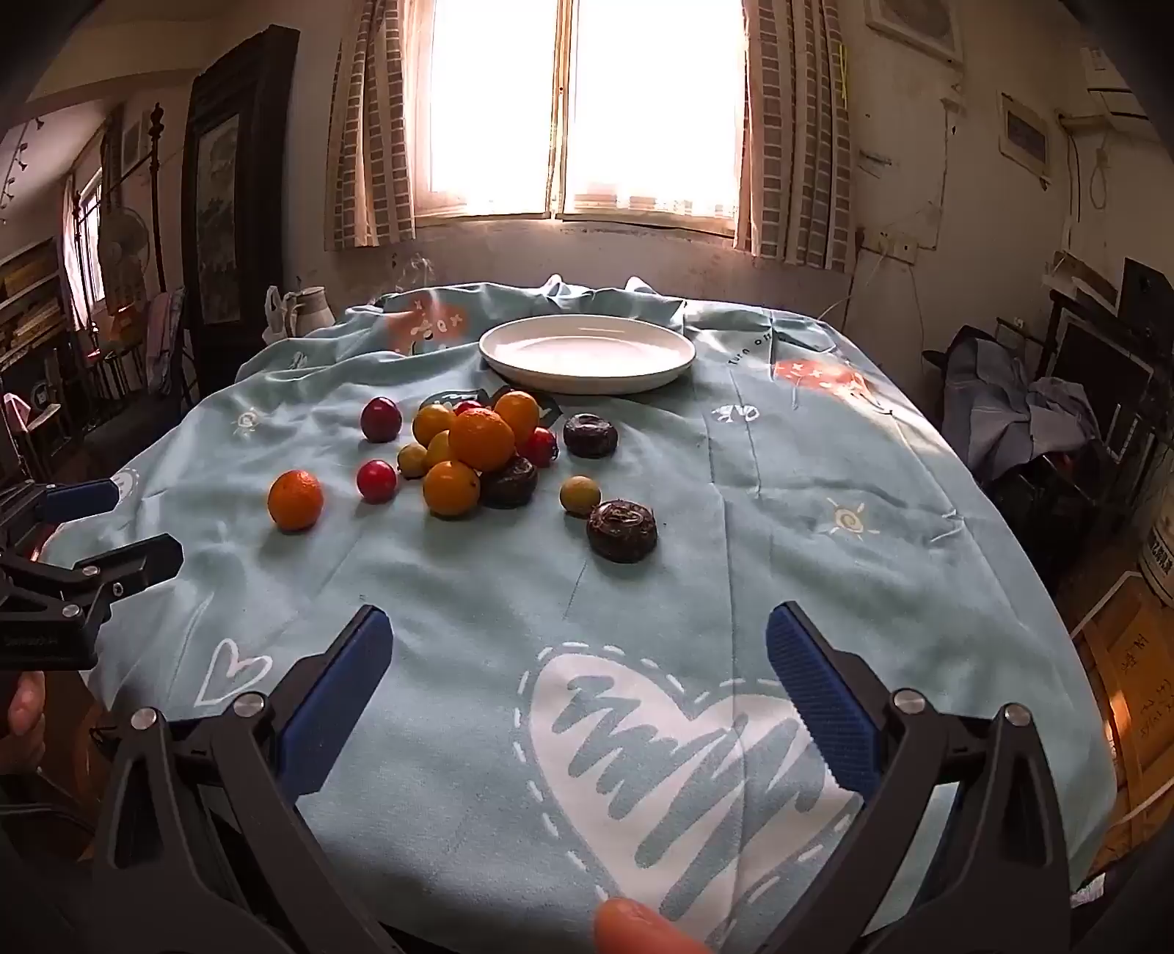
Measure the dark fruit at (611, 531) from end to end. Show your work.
Real size ≈ 4.3 cm
Opposite edges: (586, 531), (657, 531)
Apparent size = 657 − 586 = 71 px
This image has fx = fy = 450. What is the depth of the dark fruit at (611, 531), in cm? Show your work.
Distance = focal length × real size / apparent size = 450 × 4.3 / 71 = 27.3 cm
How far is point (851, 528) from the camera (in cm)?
27.9
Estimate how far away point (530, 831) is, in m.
0.12
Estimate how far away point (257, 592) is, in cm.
21.9
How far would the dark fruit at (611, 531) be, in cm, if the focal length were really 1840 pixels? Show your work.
Distance = focal length × real size / apparent size = 1840 × 4.3 / 71 = 111.4 cm
